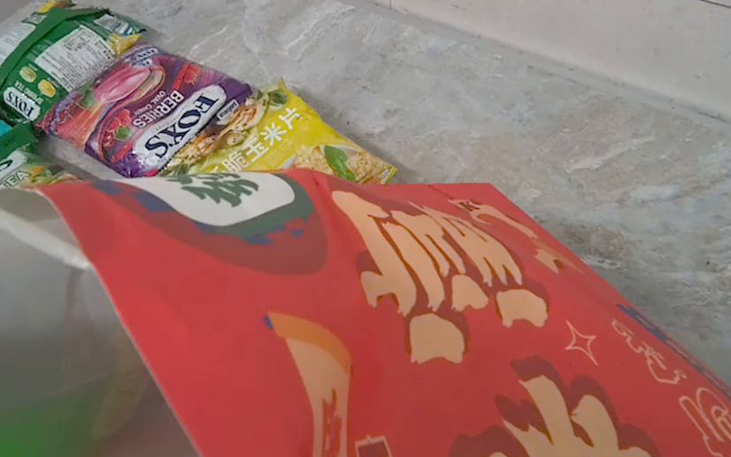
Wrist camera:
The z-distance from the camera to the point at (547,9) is 548 mm.
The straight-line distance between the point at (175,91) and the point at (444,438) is 451 mm.
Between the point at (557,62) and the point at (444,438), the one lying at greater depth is the point at (557,62).
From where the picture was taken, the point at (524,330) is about 212 mm away.
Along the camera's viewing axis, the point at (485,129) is 503 mm out.
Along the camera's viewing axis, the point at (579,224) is 444 mm out.
